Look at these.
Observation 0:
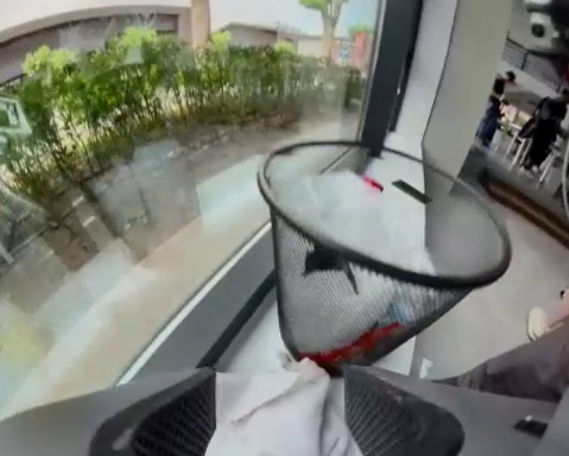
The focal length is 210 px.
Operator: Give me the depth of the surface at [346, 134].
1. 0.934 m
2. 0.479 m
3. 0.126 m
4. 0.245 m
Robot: 1
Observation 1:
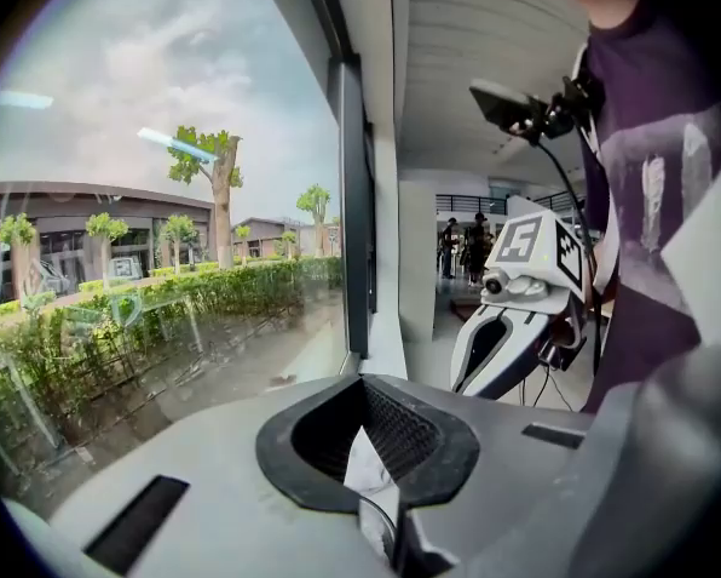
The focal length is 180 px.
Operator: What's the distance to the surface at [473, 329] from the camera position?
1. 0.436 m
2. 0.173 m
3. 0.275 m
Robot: 2
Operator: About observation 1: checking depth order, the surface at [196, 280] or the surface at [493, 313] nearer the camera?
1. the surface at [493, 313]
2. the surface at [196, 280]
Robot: 1
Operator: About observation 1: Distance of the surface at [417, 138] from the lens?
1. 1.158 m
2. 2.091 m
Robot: 2
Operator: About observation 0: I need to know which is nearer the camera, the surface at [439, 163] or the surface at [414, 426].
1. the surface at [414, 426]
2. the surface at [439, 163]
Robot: 1
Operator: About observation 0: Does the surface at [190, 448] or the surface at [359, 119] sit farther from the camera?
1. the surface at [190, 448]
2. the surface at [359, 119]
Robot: 2
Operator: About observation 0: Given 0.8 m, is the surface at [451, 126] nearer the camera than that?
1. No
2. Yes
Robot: 1
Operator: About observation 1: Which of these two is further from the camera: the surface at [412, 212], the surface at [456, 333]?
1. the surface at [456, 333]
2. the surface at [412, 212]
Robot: 1
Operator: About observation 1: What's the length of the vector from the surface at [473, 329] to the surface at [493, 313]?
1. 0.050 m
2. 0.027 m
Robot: 2
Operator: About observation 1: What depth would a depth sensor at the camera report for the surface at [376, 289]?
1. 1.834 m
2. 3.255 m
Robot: 1
